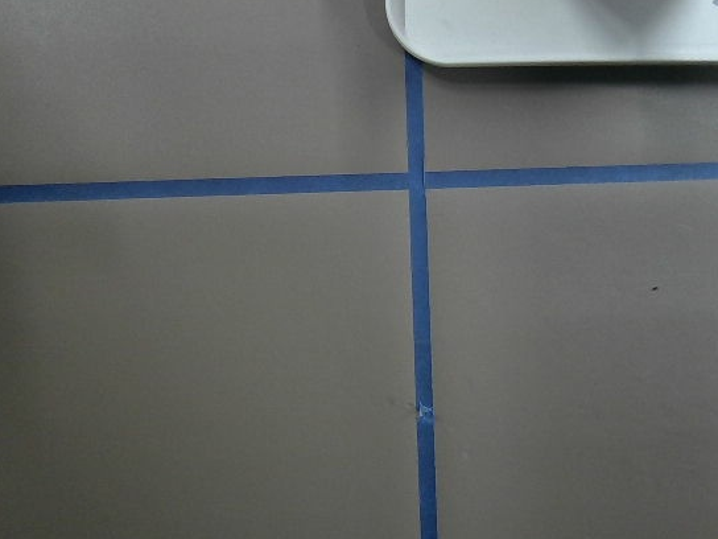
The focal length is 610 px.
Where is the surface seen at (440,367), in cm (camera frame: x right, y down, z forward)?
(4.7, 5.7, 35.7)

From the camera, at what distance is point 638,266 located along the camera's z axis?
35.4 centimetres

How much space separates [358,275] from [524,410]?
0.411 ft

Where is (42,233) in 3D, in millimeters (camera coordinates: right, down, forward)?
(-181, -21, 356)

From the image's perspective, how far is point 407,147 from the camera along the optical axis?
353mm

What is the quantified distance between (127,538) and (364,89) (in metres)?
0.295

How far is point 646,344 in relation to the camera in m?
0.356

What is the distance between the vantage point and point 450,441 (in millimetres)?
358

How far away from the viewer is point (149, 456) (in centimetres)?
35.9

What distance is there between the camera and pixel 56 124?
0.355m

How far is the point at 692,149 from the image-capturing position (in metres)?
0.352

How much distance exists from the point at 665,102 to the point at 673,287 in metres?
0.107

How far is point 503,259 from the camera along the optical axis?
0.355m

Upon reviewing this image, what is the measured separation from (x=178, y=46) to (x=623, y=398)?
328 millimetres

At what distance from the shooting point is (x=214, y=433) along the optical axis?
1.175ft

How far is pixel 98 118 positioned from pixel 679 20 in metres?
0.337

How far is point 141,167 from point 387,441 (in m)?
0.213

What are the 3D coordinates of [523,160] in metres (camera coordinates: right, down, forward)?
(0.095, -0.063, 0.353)
